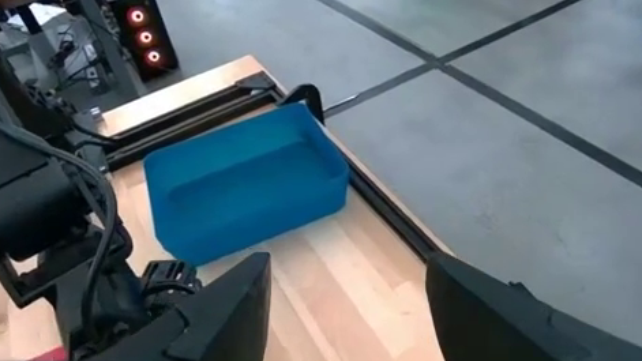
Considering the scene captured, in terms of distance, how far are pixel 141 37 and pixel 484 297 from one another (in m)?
2.662

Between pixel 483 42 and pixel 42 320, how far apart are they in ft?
8.075

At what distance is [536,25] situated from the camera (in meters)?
2.518

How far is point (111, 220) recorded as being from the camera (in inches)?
11.71

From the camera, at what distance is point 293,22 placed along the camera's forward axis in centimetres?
289.2

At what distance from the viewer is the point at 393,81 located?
2305 millimetres

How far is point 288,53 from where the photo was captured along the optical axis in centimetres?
261.7

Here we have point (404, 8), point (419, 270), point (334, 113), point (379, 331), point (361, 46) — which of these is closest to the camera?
point (379, 331)

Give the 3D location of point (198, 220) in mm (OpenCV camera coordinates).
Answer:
(-177, 57, 634)

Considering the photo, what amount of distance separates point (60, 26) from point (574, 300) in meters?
3.071

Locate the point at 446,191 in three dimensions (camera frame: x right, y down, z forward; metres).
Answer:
(0.485, 0.043, 1.726)

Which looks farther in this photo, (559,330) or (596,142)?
(596,142)

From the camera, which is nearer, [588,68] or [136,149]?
[136,149]

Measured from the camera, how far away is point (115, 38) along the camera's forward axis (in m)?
2.088

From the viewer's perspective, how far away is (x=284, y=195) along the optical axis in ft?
2.127

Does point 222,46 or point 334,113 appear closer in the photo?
point 334,113

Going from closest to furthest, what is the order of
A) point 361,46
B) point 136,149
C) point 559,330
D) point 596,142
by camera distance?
point 559,330
point 136,149
point 596,142
point 361,46

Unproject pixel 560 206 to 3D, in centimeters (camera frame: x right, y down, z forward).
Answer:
(86.6, 9.4, 160.6)

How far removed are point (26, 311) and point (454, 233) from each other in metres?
1.335

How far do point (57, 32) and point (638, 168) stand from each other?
3.117m

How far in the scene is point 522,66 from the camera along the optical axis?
2259 millimetres

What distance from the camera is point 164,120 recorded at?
0.778 meters

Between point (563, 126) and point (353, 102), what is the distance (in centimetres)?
93.6
